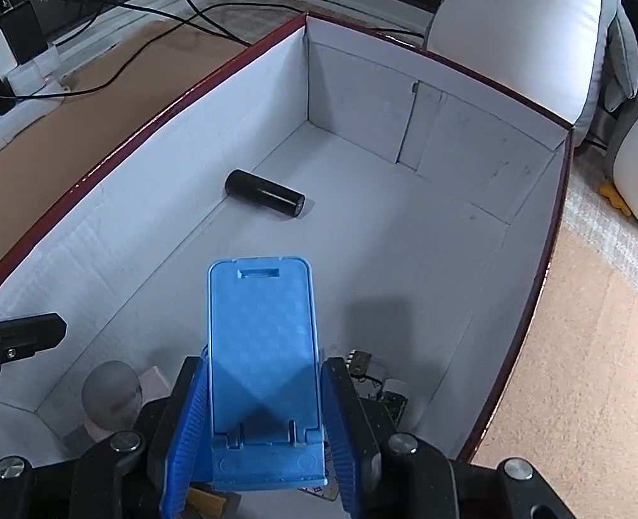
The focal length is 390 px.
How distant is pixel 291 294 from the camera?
0.130m

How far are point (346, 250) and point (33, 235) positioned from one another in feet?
0.604

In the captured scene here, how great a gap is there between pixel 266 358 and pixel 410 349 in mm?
128

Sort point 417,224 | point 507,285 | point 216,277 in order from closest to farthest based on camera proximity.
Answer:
point 216,277
point 507,285
point 417,224

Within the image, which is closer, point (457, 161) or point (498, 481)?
point (498, 481)

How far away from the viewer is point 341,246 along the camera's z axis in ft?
0.841

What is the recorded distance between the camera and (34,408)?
0.180m

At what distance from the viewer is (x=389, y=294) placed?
24.1 centimetres

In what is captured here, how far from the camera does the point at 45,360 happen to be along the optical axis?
177mm

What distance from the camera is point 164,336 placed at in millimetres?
217

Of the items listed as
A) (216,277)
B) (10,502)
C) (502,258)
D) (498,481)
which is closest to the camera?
(10,502)

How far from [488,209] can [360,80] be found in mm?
133

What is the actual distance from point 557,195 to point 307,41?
0.192 meters

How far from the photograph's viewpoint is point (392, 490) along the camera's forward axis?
6.9cm

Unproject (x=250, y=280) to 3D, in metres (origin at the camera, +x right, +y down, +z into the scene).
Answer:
(-0.023, 0.007, 0.131)

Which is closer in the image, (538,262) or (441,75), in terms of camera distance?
(538,262)

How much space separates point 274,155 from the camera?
0.293 meters

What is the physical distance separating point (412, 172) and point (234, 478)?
0.252m

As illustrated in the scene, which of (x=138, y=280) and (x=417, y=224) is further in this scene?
(x=417, y=224)

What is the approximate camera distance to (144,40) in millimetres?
398

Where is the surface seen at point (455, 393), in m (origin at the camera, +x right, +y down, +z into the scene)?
(0.064, 0.060, 0.165)

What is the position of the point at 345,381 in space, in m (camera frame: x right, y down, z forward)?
(0.008, 0.034, 0.105)

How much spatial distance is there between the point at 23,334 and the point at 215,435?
4.31 inches
